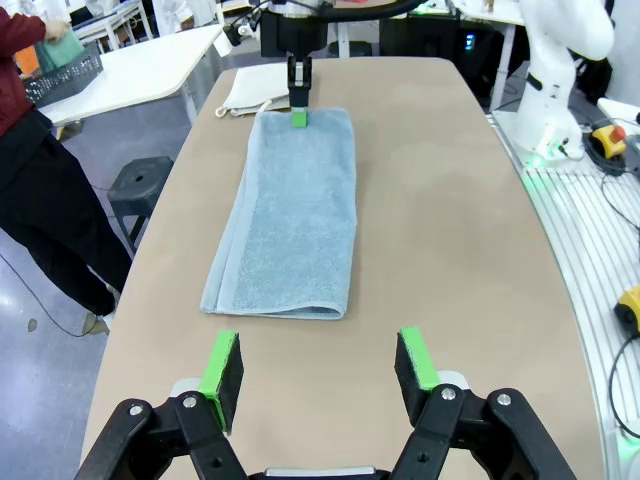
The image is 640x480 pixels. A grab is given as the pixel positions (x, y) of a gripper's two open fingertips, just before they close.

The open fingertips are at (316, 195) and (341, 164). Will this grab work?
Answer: No

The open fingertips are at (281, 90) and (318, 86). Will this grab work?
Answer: Yes

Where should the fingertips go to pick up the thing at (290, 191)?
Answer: [[283, 95], [313, 71]]

